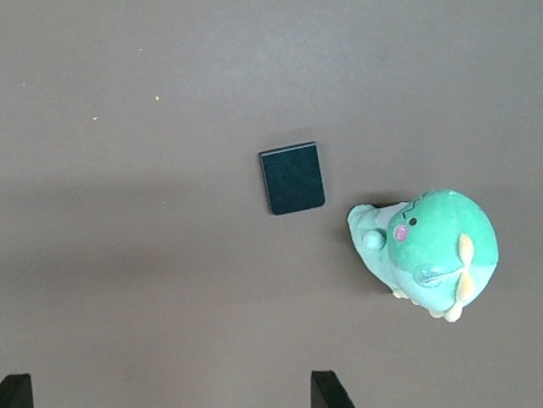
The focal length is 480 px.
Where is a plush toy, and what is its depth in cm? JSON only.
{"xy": [429, 246], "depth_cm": 45.6}
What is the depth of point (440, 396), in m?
0.671
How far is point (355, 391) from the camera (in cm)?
67.1
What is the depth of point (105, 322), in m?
0.658
